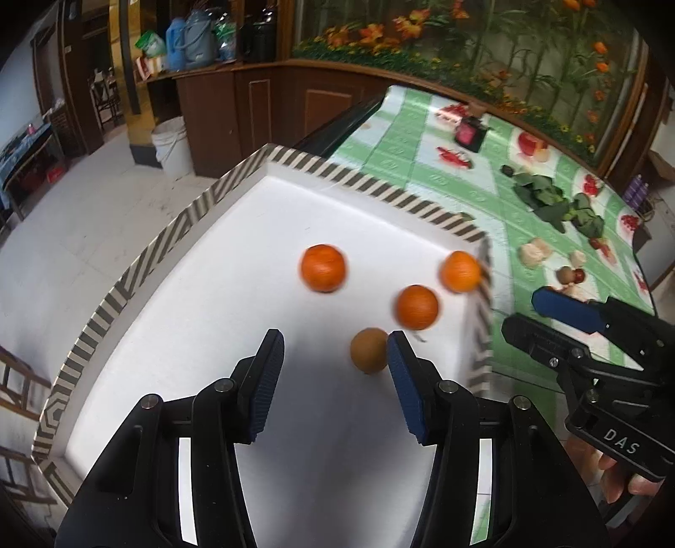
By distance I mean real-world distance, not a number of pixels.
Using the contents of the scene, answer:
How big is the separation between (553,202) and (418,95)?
14.12 inches

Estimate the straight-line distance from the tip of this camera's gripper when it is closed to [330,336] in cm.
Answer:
3.3

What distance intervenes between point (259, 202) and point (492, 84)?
128.9 cm

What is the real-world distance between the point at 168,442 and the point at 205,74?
1462 mm

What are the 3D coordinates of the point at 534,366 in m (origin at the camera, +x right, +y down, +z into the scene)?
(0.174, 0.078, 0.166)

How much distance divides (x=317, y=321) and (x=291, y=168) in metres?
0.15

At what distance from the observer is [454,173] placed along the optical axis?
32.5cm

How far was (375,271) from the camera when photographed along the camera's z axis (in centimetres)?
19.8

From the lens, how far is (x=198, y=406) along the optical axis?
64 mm

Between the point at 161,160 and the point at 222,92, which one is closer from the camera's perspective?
the point at 222,92

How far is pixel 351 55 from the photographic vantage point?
87.8 cm

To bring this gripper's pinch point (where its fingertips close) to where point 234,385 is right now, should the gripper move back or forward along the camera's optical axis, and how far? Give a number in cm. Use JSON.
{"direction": "back", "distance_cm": 5.5}

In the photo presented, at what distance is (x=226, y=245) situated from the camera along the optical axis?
0.617 feet

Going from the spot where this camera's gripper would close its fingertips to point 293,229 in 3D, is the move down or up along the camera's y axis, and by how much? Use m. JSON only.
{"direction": "up", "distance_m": 0.073}

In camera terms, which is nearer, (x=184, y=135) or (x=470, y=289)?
(x=470, y=289)

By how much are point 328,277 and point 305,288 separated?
24mm

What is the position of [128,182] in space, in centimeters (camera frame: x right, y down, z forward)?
(-158.6, -72.1, 143.8)

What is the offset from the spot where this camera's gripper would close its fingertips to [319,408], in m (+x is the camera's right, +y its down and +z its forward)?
(-0.008, 0.042, 0.005)

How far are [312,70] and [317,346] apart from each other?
129.2 centimetres

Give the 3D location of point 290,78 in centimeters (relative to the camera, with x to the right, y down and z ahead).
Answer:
(-22.1, -97.8, 99.9)

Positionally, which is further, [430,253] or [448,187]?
[448,187]

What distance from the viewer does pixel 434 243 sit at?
0.732ft

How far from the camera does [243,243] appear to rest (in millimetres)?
192

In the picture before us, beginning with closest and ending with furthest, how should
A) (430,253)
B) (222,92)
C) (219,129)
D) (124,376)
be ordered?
1. (124,376)
2. (430,253)
3. (222,92)
4. (219,129)

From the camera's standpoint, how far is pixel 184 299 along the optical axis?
0.515ft

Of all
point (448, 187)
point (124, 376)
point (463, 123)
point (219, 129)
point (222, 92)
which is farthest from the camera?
point (219, 129)

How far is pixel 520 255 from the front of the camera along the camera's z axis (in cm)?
23.7
